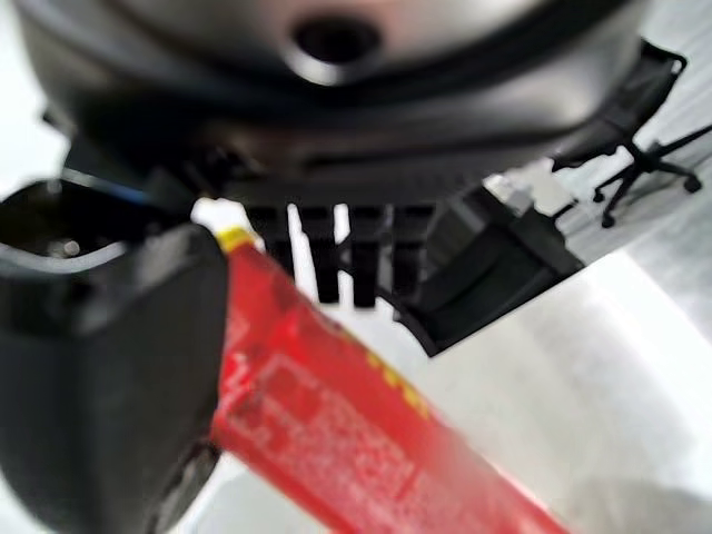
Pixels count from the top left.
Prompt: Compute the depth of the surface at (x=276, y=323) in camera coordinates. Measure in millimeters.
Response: about 109 millimeters

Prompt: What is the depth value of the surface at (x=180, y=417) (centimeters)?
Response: about 7.3 centimeters

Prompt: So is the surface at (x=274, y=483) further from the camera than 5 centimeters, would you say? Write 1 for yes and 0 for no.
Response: 1

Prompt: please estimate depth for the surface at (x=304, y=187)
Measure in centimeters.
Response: about 6.8 centimeters

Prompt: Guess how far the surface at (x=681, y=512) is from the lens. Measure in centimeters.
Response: about 14.1 centimeters

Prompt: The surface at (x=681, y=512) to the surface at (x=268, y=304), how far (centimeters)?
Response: about 19.5 centimeters

